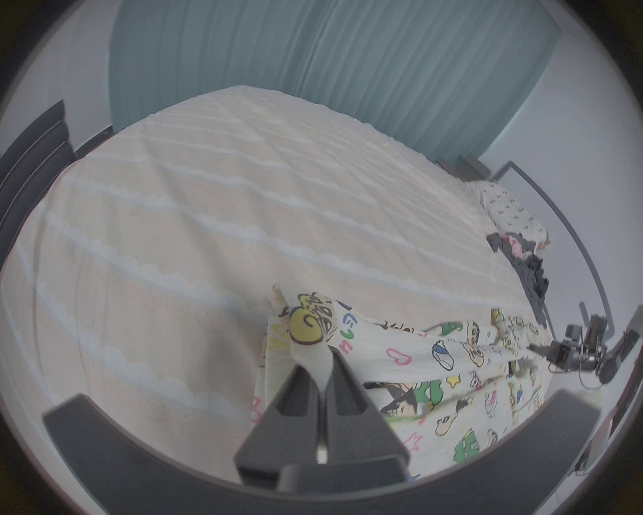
From the viewpoint of this photo, the spot at pixel <394, 164> is 19.9 inches away.
Of the spot at pixel <232, 117> and the spot at pixel <214, 282>, nearest the camera position is the spot at pixel <214, 282>.
The estimated depth of the spot at pixel <411, 315> from the camera is 7.4 inches.
The real-world distance between the spot at pixel <411, 315> and the spot at pixel <187, 207> is approximately 11.2 inches.
Given the spot at pixel <245, 411> and the spot at pixel <187, 207>, the farther one from the lens is the spot at pixel <187, 207>.
